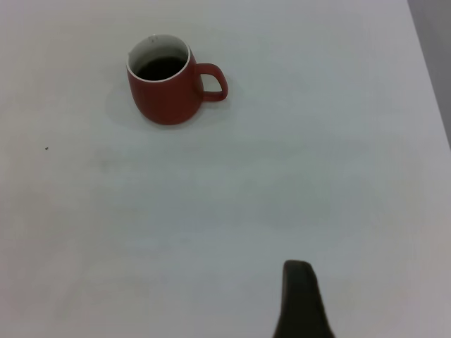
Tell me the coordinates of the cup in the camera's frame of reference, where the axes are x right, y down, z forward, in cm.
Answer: (-6.7, -8.9, 53.6)
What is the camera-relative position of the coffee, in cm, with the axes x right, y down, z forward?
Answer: (-8.0, -14.2, 58.4)
